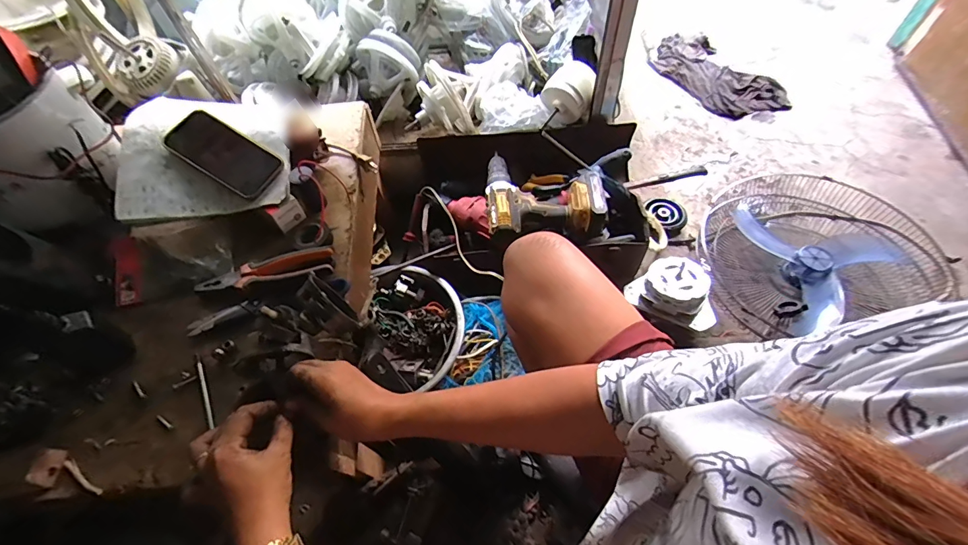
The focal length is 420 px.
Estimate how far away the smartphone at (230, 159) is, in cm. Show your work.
Edges: (176, 124), (270, 184)
Physical span across the line of sight ≈ 16.5 cm
Apparent span = √((270 − 176)² + (184 − 124)²) = 112 px
Distance = focal length × physical span ÷ apparent span = 420 × 16.5 ÷ 112 = 61.9 cm
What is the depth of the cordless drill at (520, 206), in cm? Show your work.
Edges: (484, 193), (607, 197)
Physical span across the line of sight ≈ 23.7 cm
Apparent span = √((607 − 484)² + (197 − 193)²) = 123 px
Distance = focal length × physical span ÷ apparent span = 420 × 23.7 ÷ 123 = 80.9 cm
